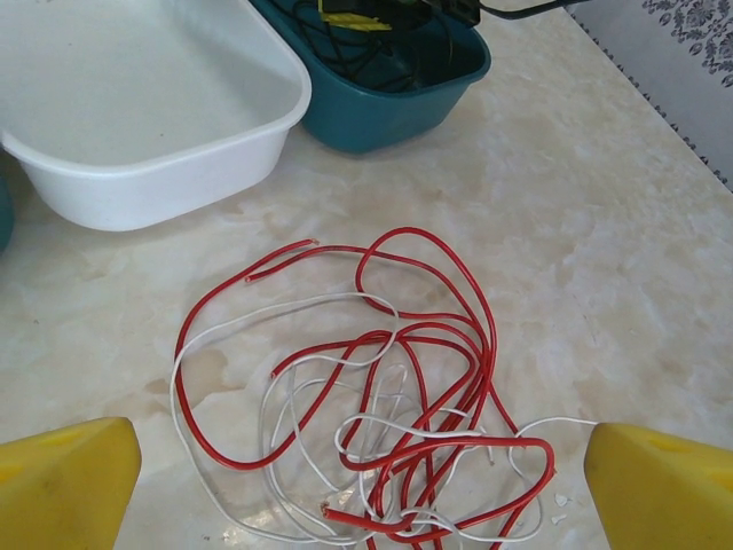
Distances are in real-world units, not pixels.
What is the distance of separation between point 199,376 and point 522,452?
0.185m

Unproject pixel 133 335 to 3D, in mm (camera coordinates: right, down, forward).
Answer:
(-113, 28, 225)

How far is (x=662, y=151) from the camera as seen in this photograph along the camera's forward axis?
49.5cm

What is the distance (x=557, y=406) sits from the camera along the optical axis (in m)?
0.282

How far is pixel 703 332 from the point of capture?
362 mm

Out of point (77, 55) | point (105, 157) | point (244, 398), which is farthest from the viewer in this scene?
point (77, 55)

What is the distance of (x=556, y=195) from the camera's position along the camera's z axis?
15.47 inches

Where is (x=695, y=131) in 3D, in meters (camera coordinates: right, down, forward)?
(0.444, -0.194, 0.587)

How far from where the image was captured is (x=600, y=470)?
0.089 meters

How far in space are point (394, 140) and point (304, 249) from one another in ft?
0.380

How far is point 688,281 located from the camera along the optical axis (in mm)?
391

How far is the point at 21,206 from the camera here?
0.786 feet

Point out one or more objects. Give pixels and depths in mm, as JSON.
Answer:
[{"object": "white bin", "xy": [150, 190], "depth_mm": 216}, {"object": "table", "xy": [596, 230], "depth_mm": 385}]

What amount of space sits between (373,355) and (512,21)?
48.8 centimetres

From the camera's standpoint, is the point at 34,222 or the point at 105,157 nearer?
the point at 34,222

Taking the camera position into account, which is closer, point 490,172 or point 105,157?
point 105,157

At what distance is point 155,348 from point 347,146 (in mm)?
186

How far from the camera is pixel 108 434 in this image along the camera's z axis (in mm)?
84
